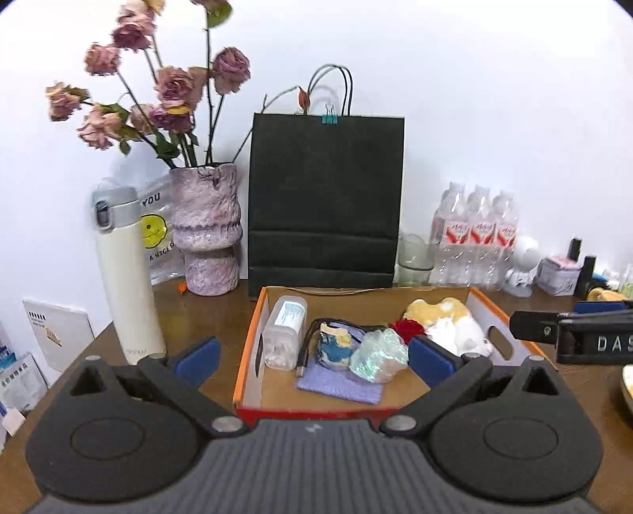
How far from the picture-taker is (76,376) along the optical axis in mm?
67

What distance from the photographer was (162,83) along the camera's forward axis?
11.82 inches

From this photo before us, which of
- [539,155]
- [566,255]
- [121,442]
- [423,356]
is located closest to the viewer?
[121,442]

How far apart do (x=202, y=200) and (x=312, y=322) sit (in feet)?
0.866

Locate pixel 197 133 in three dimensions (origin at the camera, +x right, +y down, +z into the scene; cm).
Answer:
(-23.7, -26.4, 51.6)

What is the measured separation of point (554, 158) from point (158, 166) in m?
0.907

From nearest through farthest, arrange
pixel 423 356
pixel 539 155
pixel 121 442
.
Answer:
pixel 121 442 < pixel 423 356 < pixel 539 155

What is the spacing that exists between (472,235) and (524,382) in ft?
1.763

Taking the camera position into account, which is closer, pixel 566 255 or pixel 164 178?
pixel 164 178

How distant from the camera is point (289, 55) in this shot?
46.3 centimetres

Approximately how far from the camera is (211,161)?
0.441 m

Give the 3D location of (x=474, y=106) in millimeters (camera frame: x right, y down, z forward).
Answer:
(328, -330, 482)

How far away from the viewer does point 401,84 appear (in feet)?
1.569

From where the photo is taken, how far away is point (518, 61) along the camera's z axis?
16.81 inches

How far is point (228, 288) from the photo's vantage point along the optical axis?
0.540 metres

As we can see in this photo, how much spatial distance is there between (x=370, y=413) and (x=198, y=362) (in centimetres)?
15.1

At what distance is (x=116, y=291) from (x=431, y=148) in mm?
580

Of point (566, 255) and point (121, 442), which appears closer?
point (121, 442)

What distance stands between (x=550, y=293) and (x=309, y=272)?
0.592 meters

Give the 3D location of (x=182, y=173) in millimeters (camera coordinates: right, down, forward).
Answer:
(-219, -151, 434)

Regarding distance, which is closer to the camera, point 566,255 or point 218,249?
point 218,249

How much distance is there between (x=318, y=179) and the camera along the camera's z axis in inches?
18.03

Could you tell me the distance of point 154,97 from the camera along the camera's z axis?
0.477 metres
